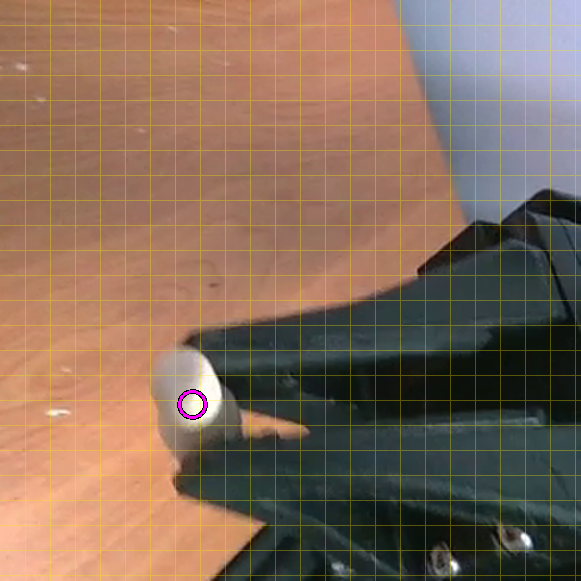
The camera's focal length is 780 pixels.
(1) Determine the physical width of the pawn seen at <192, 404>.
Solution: 1.2cm
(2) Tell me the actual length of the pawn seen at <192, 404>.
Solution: 1.8cm
